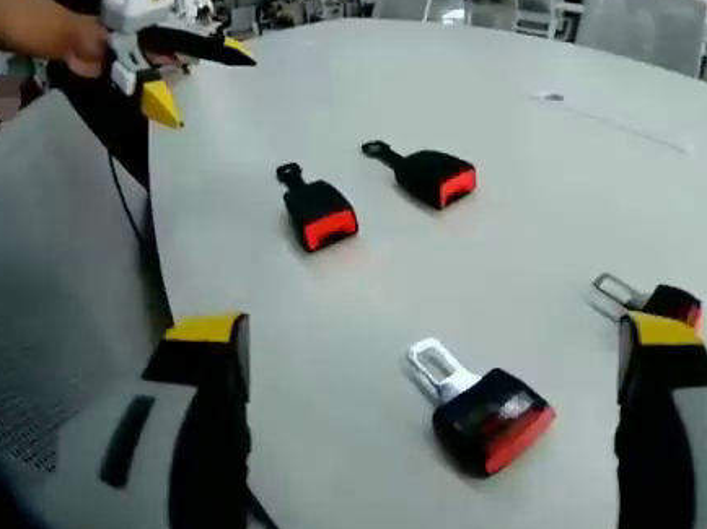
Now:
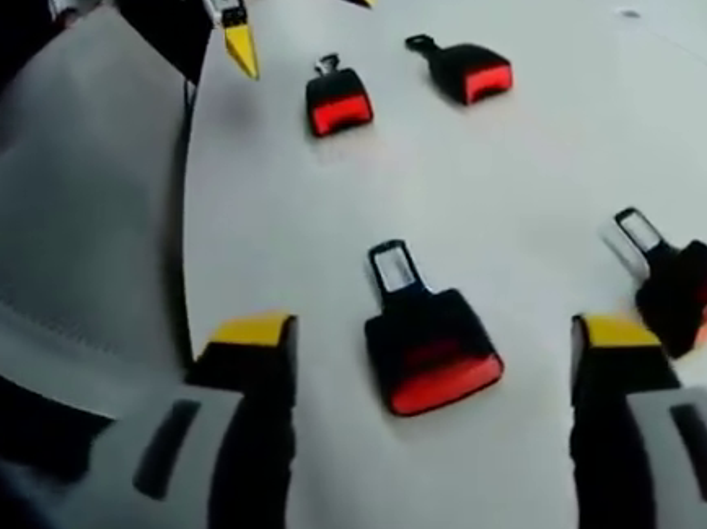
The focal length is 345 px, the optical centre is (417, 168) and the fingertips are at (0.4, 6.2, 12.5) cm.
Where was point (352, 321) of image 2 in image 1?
[417, 419]
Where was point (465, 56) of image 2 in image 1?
[430, 164]
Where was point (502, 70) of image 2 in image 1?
[468, 174]
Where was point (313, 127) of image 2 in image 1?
[304, 244]
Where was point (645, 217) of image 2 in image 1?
[617, 278]
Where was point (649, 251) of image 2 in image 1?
[627, 302]
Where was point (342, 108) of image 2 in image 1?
[330, 223]
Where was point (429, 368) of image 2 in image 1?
[500, 431]
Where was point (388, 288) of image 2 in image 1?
[436, 382]
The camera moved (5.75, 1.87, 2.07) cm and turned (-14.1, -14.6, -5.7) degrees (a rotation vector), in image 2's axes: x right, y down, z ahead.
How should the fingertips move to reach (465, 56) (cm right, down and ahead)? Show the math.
Same point in image 1: (430, 164)
Lens distortion: small
Without the rotation = (430, 164) rotated by (14.1, 14.6, 5.7) degrees = (528, 81)
Disparity in x = 528 - 465 = 63 px
Pixels from centre = 528 - 417 = 111 px
Depth = (focal length * move right - pixels from centre * move ahead) / disparity = (345 * 5.75 - 111 * 2.07) / 63 = (1983.75 - 229.77) / 63 = 1753.98 / 63 = 27.8 cm
Right of the camera ≈ 4.0 cm
Down from the camera ≈ -9.4 cm
From the fingertips = (right, down, depth) - fingertips = (4.0, -9.4, 27.8) - (0.4, 6.2, 12.5) = (3.6, -15.6, 15.3) cm
Between the fingers? no
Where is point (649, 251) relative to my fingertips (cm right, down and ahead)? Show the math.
Same point in image 1: (627, 302)
Lens distortion: too large to triangulate
Depth by eye ≈ 14.6 cm
Right of the camera ≈ 12.0 cm
Down from the camera ≈ 4.3 cm
From the fingertips = (right, down, depth) - fingertips = (12.0, 4.3, 14.6) - (0.4, 6.2, 12.5) = (11.6, -1.9, 2.1) cm
Between the fingers? no
